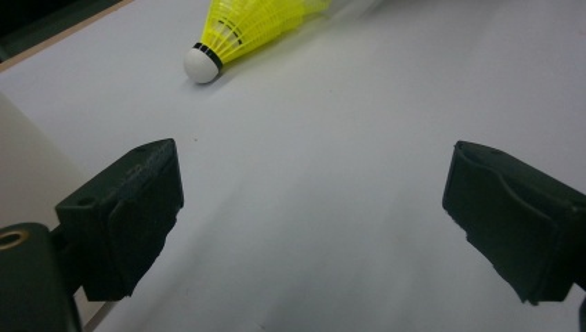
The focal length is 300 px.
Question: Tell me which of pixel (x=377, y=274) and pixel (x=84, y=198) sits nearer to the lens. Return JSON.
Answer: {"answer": "pixel (x=84, y=198)"}

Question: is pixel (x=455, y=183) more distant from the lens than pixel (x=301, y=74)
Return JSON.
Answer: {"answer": false}

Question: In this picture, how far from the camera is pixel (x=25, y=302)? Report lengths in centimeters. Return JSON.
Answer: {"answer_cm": 4.7}

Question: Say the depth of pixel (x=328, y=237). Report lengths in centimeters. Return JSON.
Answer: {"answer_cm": 13.8}

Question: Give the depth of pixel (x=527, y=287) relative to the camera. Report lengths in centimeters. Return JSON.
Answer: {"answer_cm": 6.8}

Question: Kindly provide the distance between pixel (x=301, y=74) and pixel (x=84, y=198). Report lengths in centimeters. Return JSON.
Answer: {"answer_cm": 19.1}

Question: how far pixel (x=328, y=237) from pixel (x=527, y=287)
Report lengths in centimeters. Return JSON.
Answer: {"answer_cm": 7.9}

